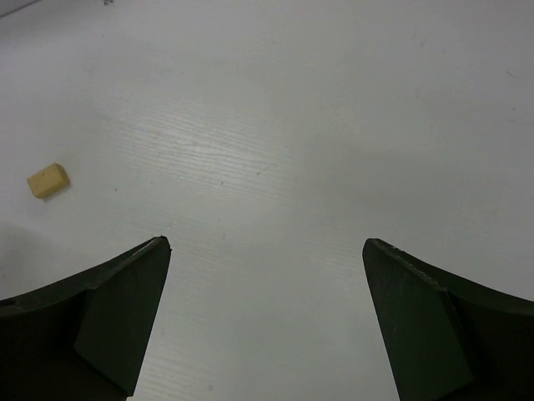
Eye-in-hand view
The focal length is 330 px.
In this image, the beige eraser sits on the gripper's left.
Counting only the direction the gripper points, the beige eraser is ahead of the jaw tips by 14 cm.
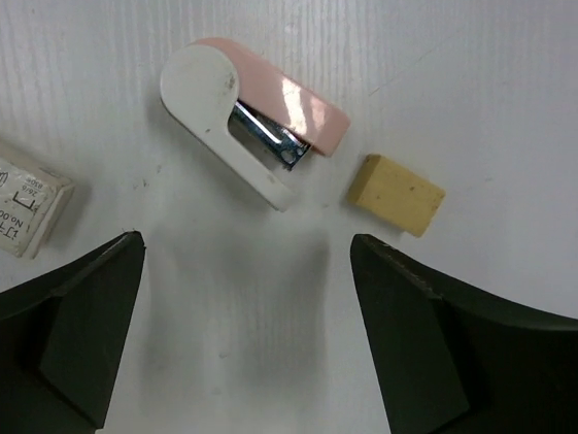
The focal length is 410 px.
In this image, the beige eraser sits on the gripper's right.
Counting only the direction the gripper points, the pink stapler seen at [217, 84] is ahead of the jaw tips by 3 cm.
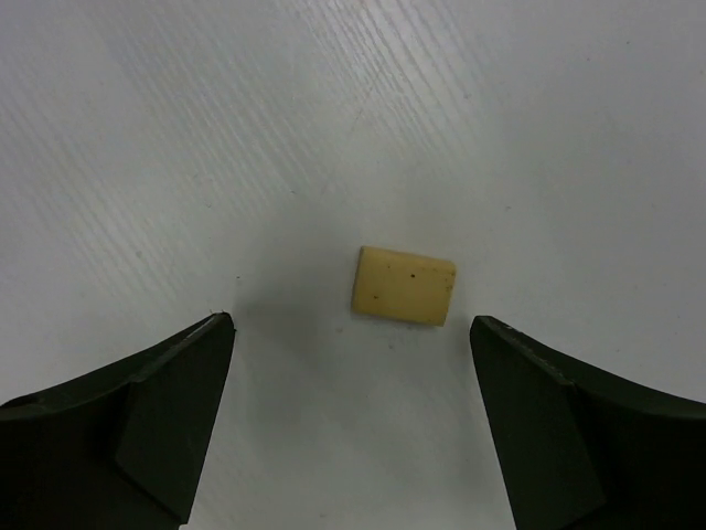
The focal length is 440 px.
In this image, the beige eraser sits on the gripper's right.
